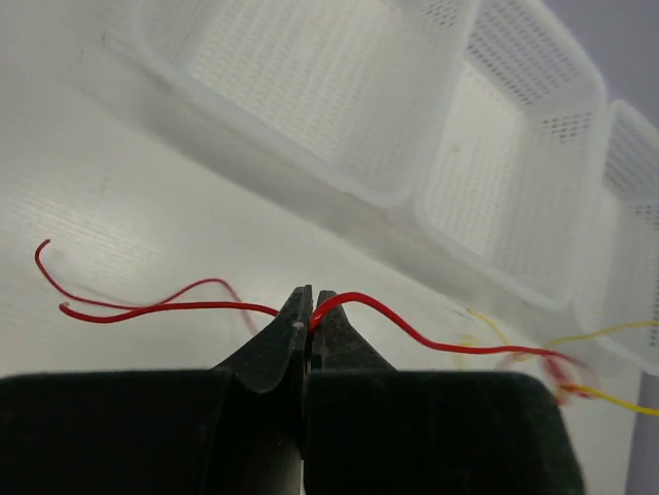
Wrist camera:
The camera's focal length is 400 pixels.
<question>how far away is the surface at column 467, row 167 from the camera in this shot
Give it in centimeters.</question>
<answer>Somewhere near 54.7 centimeters.</answer>
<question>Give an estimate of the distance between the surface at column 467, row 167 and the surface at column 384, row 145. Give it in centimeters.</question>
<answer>Just about 17.6 centimeters.</answer>
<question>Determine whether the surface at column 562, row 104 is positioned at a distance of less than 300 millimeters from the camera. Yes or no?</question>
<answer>no</answer>
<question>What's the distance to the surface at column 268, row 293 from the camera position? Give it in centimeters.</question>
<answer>40.4 centimeters from the camera.</answer>
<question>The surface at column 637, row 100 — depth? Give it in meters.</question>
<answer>Its depth is about 0.565 meters.</answer>
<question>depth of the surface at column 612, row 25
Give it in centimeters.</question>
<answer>48.4 centimeters.</answer>
